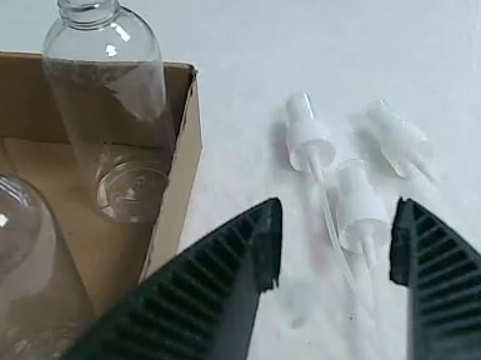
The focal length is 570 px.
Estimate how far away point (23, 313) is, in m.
0.166
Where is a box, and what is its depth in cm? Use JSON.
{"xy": [116, 255], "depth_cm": 24.8}
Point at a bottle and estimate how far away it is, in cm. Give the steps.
Location: (103, 59)
Endpoints: (61, 114), (163, 76)
Size in pixels = sqrt((163 - 61)^2 + (114 - 76)^2) = 109 px
True size ≈ 4.1 cm
Depth = focal length * true size / size in pixels = 570 * 4.1 / 109 = 21.4 cm
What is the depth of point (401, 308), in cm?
23.5
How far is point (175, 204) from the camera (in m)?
0.234
